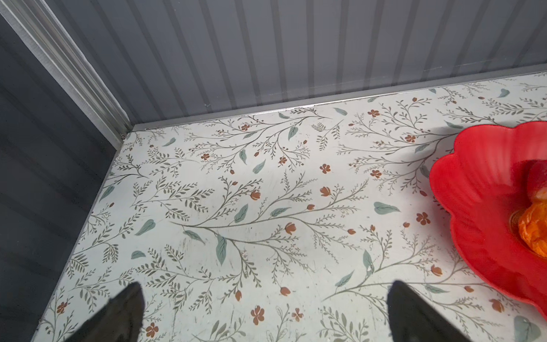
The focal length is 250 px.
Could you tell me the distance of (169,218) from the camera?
380mm

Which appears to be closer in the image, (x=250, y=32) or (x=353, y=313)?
(x=353, y=313)

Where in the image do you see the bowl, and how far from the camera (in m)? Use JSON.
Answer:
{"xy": [475, 179], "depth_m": 0.337}

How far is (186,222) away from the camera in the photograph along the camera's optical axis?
37.2 centimetres

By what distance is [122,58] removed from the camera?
441mm

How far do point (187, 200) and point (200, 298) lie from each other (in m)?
0.140

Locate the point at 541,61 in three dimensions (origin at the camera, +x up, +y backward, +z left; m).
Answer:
(0.199, -0.484, -0.518)

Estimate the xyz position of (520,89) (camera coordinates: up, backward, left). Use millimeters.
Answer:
(131, -430, -421)

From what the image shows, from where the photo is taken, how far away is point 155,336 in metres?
0.295

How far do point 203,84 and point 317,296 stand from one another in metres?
0.408

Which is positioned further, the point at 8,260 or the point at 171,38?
the point at 171,38

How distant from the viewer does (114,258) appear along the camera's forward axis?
0.356 m

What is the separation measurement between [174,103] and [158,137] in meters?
0.084

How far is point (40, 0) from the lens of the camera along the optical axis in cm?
35.8

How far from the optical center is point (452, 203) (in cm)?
31.2

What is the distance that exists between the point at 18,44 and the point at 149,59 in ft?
0.609

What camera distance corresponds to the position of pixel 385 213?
341 millimetres

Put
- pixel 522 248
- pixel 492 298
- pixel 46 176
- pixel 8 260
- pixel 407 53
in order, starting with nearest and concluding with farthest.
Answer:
1. pixel 492 298
2. pixel 522 248
3. pixel 8 260
4. pixel 46 176
5. pixel 407 53
